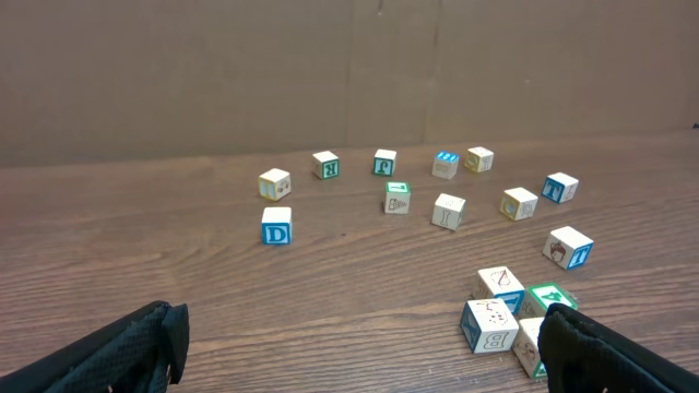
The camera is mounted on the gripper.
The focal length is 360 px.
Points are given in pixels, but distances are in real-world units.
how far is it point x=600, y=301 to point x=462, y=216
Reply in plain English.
Approximately 170 millimetres.
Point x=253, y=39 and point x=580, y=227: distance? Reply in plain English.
Close to 517 millimetres.
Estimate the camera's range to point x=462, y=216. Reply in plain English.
Estimated at 454 millimetres.
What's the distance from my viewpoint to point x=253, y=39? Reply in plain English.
About 524 millimetres.
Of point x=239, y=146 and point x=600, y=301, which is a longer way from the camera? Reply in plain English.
That would be point x=239, y=146.
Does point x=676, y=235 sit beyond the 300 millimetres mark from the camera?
yes
